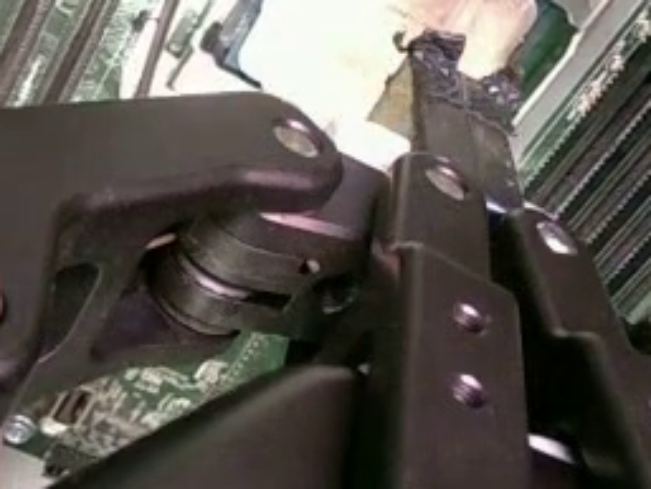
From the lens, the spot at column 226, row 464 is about 7 centimeters away.
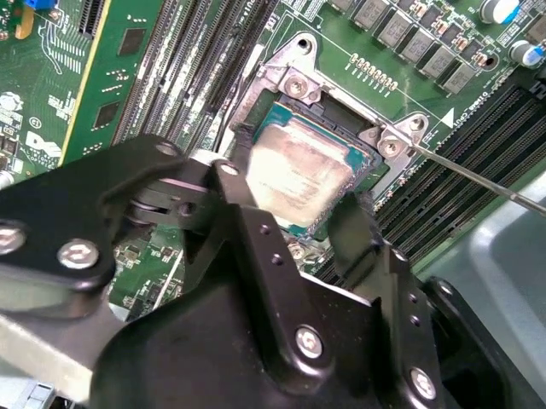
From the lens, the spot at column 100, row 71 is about 11 centimeters away.
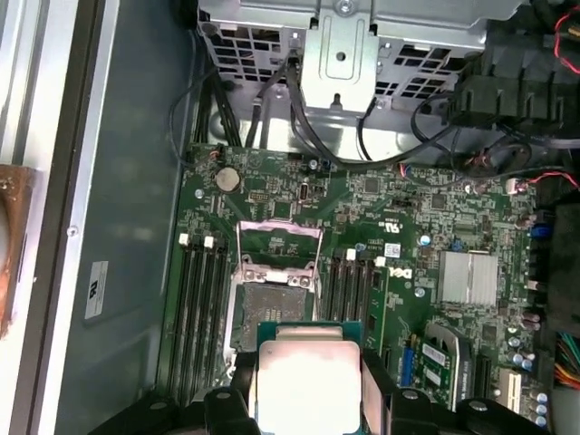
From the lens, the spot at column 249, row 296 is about 30 centimeters away.
